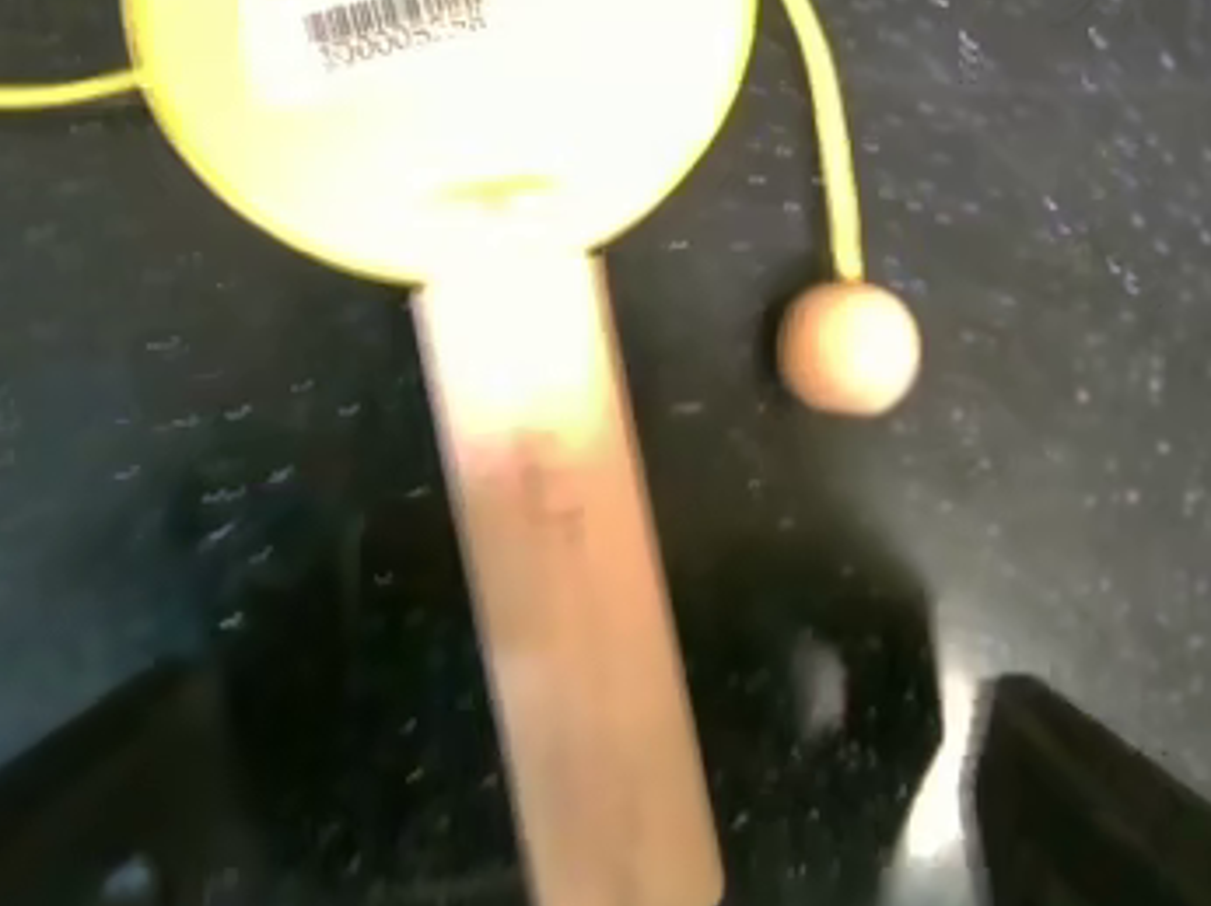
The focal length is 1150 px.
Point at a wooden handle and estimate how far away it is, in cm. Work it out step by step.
Pixel: (512, 320)
Edge pixels: (479, 619), (664, 582)
Apparent size = √((664 - 479)² + (619 - 582)²) = 189 px
Physical size ≈ 1.5 cm
Depth = focal length · physical size / apparent size = 1150 · 1.5 / 189 = 9.1 cm
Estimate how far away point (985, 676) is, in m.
0.106
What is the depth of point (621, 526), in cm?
9.2
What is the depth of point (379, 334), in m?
0.103
